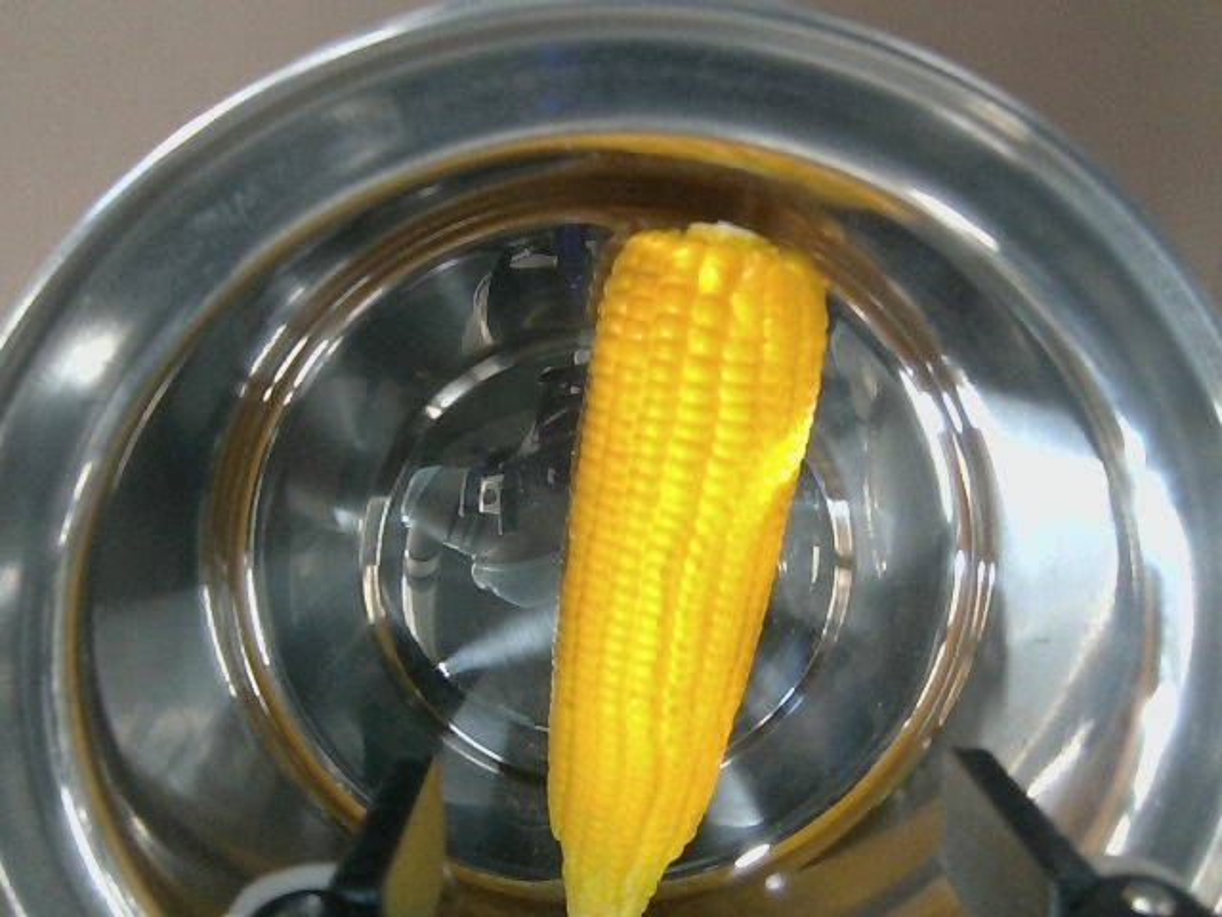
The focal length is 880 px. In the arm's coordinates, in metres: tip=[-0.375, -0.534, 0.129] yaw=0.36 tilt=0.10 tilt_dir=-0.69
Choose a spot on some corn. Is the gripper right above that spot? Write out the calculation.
Corn: at (711, 333)
Spot straight below the gripper: (664, 691)
Gap right in the picture ≈ 0.009 m
Gap up in the picture ≈ 0.079 m
Picture right, in the arm's axes = (cos(yaw), sin(yaw)) = (cos(0.36), sin(0.36)) = (0.936, 0.352)
Picture up, in the arm's axes = (-sin(yaw), cos(yaw)) = (-0.352, 0.936)
Move = gap right × picture right + gap up × picture up = 0.009 × (0.936, 0.352) + 0.079 × (-0.352, 0.936) = (-0.019, 0.077) m
New position = tip + move = (-0.375, -0.534) + (-0.019, 0.077) = (-0.394, -0.457) m
Length of the move = √((-0.019)² + 0.077²) = 0.079 m
Lined up (within 0.02 m)? 0.079 ≥ 0.02, so no
